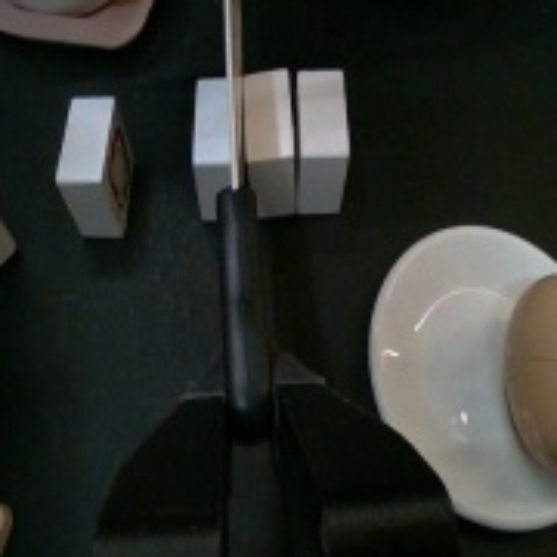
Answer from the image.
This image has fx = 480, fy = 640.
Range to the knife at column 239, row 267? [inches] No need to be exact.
5 in

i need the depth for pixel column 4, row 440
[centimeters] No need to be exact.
21 cm

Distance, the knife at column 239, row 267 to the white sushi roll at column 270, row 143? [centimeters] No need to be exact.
10 cm

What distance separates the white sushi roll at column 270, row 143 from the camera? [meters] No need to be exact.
0.22 m

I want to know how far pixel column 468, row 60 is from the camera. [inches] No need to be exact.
11 in

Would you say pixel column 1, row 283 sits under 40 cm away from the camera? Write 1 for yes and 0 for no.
1

